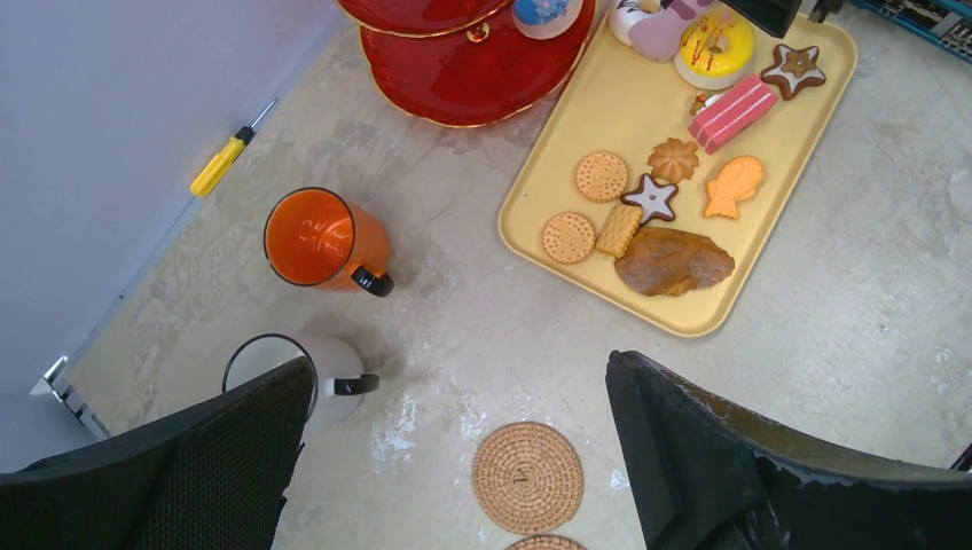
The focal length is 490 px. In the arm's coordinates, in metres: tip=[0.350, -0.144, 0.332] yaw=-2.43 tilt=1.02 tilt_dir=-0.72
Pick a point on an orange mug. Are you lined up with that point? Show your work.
Orange mug: at (326, 240)
Spot straight below the gripper: (559, 363)
Gap right in the image: about -0.230 m
Gap up in the image: about 0.122 m
Image right, in the arm's axes = (cos(yaw), sin(yaw)) = (cos(-2.43), sin(-2.43)) = (-0.757, -0.653)
Image up, in the arm's axes = (-sin(yaw), cos(yaw)) = (0.653, -0.757)
Move = gap right * image right + gap up * image up = -0.230 * (-0.757, -0.653) + 0.122 * (0.653, -0.757) = (0.254, 0.058) m
New position = tip + move = (0.350, -0.144) + (0.254, 0.058) = (0.604, -0.086) m
Distance to move = sqrt(0.254^2 + 0.058^2) = 0.261 m
Lined up (within 0.02 m)? 0.261 >= 0.02, so no
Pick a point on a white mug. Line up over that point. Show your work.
White mug: at (342, 383)
Spot straight below the gripper: (559, 363)
Gap right in the image: about -0.169 m
Gap up in the image: about -0.017 m
Image right, in the arm's axes = (cos(yaw), sin(yaw)) = (cos(-2.43), sin(-2.43)) = (-0.757, -0.653)
Image up, in the arm's axes = (-sin(yaw), cos(yaw)) = (0.653, -0.757)
Move = gap right * image right + gap up * image up = -0.169 * (-0.757, -0.653) + (-0.017) * (0.653, -0.757) = (0.117, 0.123) m
New position = tip + move = (0.350, -0.144) + (0.117, 0.123) = (0.467, -0.021) m
Distance to move = sqrt(0.117^2 + 0.123^2) = 0.170 m
Lined up already (within 0.02 m)? 0.170 >= 0.02, so no
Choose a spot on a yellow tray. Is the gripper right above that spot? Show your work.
Yellow tray: at (619, 114)
Spot straight below the gripper: (559, 363)
Gap right in the image: about 0.063 m
Gap up in the image: about 0.234 m
Image right, in the arm's axes = (cos(yaw), sin(yaw)) = (cos(-2.43), sin(-2.43)) = (-0.757, -0.653)
Image up, in the arm's axes = (-sin(yaw), cos(yaw)) = (0.653, -0.757)
Move = gap right * image right + gap up * image up = 0.063 * (-0.757, -0.653) + 0.234 * (0.653, -0.757) = (0.105, -0.218) m
New position = tip + move = (0.350, -0.144) + (0.105, -0.218) = (0.455, -0.362) m
Distance to move = sqrt(0.105^2 + (-0.218)^2) = 0.242 m
Lined up (within 0.02 m)? 0.242 >= 0.02, so no
